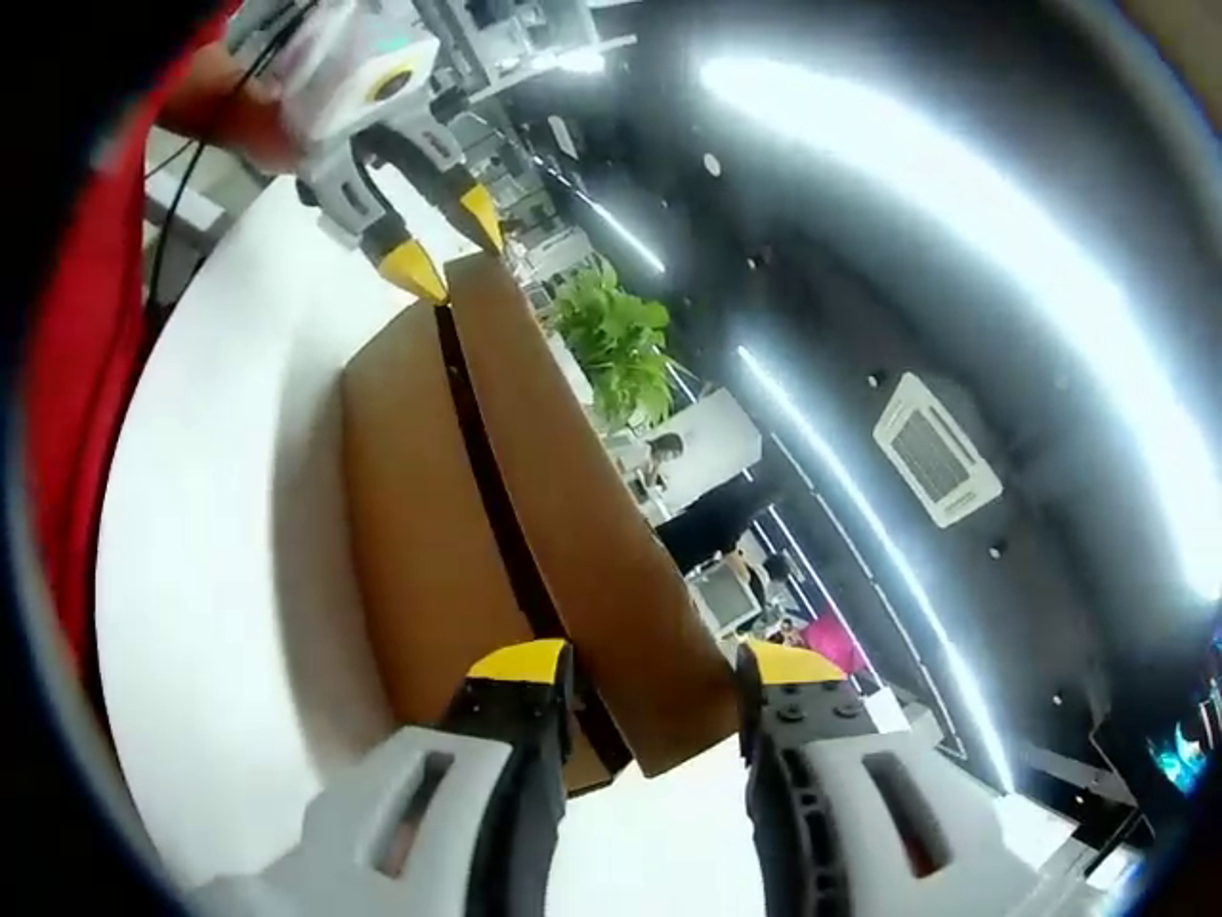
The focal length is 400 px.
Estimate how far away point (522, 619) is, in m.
0.131
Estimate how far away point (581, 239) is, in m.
5.108
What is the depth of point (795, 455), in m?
4.725
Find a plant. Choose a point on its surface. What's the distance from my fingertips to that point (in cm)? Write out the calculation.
Where the fingertips would meet: at (676, 631), depth ≈ 12.8 cm
Plant: at (608, 325), depth ≈ 72.3 cm
Ahead = object depth - fingertip depth = 72.3 - 12.8 = 59.5 cm
Right of the fingertips ≈ -7.7 cm
Down from the fingertips ≈ -32.0 cm
Distance = √(ahead² + right² + down²) = √(59.5² + (-7.7)² + (-32.0)²) = 68.0 cm
